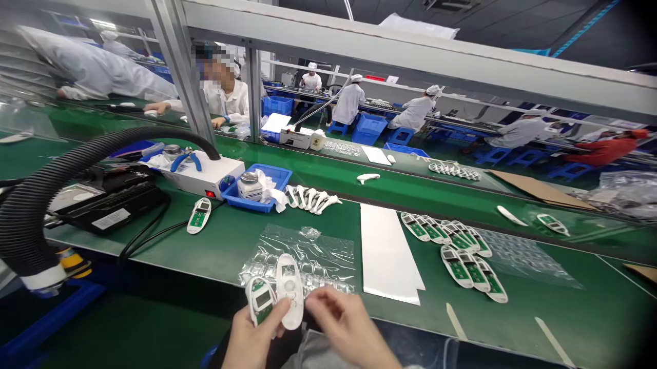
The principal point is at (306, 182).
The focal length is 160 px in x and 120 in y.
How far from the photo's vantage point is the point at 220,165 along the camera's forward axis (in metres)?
0.435

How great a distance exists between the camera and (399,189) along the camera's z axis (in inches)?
26.11

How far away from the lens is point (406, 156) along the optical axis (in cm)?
106.3

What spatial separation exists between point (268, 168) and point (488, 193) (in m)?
1.062

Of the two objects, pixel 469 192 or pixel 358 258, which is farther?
pixel 469 192

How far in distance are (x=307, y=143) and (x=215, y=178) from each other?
1.796 feet

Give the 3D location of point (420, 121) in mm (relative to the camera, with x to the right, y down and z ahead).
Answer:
(2077, -1485, 2915)

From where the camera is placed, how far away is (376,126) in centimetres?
279.6

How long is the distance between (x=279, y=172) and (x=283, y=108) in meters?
2.853

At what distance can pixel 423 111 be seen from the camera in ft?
9.507

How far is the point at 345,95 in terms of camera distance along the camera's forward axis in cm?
277.0

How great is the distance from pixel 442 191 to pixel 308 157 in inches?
26.10

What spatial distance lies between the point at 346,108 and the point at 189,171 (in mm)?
3165

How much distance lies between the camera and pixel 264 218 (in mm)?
438

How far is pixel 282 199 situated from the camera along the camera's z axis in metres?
0.442

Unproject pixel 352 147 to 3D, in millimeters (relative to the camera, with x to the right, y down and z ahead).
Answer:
(292, -294, 1008)

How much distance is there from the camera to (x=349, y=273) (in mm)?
347

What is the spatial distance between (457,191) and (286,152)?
2.834ft

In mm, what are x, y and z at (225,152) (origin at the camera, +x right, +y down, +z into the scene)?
(-664, -321, 1310)
